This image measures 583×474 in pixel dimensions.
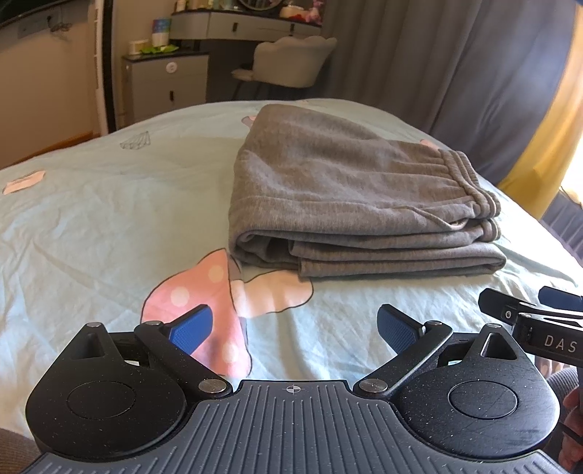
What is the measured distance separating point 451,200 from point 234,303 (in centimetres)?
26.0

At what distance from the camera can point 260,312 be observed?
0.669 ft

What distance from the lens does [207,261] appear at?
22.8cm

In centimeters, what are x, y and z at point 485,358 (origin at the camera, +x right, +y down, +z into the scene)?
(6.3, 3.6, 6.6)

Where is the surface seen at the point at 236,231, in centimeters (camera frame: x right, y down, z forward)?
(-4.2, -1.1, 21.4)

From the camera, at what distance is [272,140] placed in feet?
0.949

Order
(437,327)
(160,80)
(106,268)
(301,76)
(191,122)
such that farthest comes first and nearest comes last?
(301,76)
(160,80)
(191,122)
(106,268)
(437,327)

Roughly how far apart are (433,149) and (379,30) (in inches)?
54.21

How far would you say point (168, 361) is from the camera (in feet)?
0.232

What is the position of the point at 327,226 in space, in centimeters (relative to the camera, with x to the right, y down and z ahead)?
(2.9, -1.5, 21.1)

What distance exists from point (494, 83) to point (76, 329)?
1495mm

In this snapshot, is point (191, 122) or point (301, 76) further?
point (301, 76)

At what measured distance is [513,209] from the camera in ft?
1.556

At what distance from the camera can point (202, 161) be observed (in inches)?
13.12

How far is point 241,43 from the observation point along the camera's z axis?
50.03 inches

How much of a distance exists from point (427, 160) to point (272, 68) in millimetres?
1291

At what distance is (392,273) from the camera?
25.6 centimetres

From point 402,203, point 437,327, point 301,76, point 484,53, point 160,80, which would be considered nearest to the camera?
point 437,327

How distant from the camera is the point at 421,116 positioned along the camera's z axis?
1.181 meters

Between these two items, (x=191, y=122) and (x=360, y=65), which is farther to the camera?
(x=360, y=65)

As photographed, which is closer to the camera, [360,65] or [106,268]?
[106,268]

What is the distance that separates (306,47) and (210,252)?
1.411 m

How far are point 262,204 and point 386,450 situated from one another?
19.6cm
